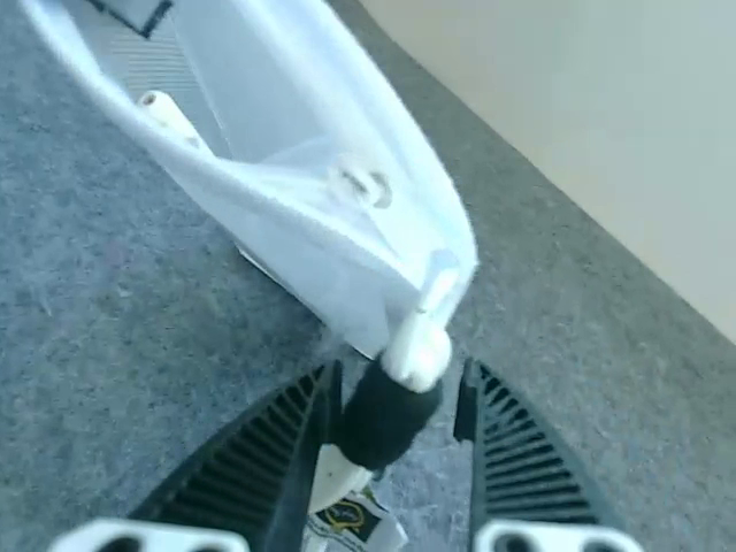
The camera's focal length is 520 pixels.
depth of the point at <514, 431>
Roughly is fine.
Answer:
10 cm
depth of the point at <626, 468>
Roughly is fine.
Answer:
29 cm
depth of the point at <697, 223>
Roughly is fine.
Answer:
43 cm
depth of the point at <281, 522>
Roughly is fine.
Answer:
9 cm
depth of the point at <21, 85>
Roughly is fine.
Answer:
32 cm
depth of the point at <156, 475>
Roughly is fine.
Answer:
20 cm
